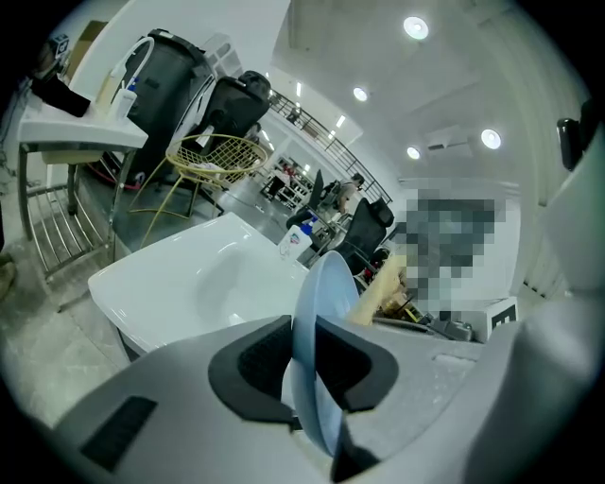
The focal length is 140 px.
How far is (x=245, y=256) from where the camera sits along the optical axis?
1.115ft

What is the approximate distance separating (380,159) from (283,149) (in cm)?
381.7

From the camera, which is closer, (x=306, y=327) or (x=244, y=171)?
(x=306, y=327)

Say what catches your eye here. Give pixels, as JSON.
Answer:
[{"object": "blue plate", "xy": [330, 288]}]

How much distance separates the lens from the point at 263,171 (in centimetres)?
464.6

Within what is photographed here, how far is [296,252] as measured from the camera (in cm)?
38.2

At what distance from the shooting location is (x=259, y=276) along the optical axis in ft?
1.147

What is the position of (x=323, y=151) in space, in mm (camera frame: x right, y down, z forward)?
(863, -3392, 4639)

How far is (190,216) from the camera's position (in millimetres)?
911

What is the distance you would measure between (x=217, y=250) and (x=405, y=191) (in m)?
6.699

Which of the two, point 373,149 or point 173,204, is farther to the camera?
point 373,149

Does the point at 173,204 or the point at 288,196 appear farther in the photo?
the point at 288,196

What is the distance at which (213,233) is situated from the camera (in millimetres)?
296

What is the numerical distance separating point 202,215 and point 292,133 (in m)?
5.011

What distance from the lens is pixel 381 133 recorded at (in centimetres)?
404.1

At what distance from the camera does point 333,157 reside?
4819mm

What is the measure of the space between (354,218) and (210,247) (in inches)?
38.08

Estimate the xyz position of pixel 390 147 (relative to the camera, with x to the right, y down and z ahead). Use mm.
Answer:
(3417, -3648, 4244)
